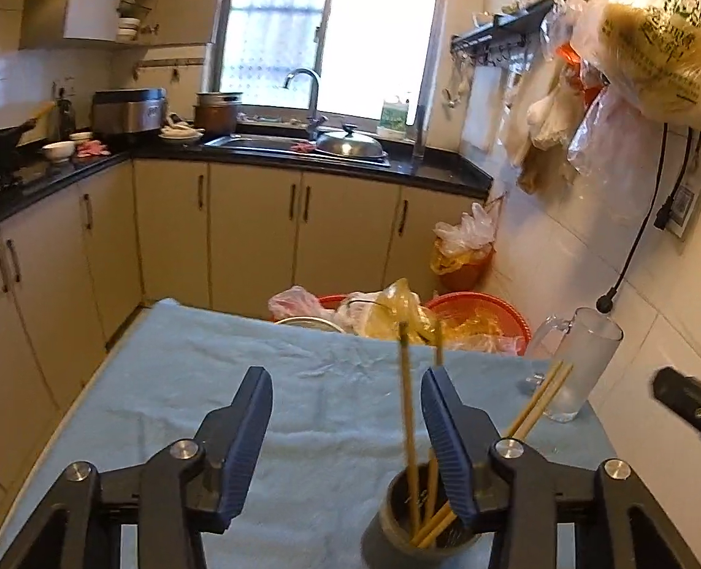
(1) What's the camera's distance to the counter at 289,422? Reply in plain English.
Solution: 401 millimetres.
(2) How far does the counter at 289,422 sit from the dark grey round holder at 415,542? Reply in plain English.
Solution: ~214 millimetres
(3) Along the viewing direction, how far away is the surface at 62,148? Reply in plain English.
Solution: It's roughly 1005 millimetres from the lens.
